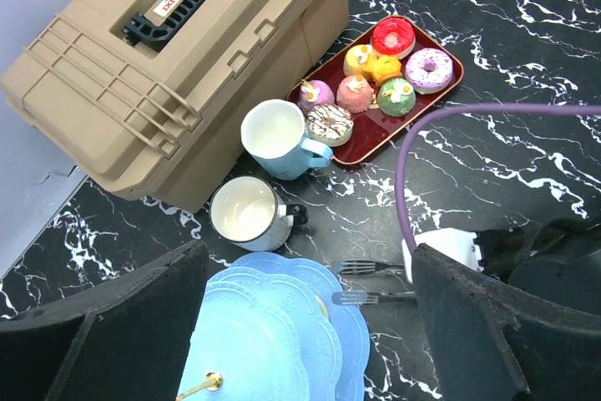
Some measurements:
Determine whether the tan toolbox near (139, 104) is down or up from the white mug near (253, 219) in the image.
Up
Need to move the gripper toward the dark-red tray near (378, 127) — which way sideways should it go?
Right
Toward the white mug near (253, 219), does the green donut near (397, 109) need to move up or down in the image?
Down
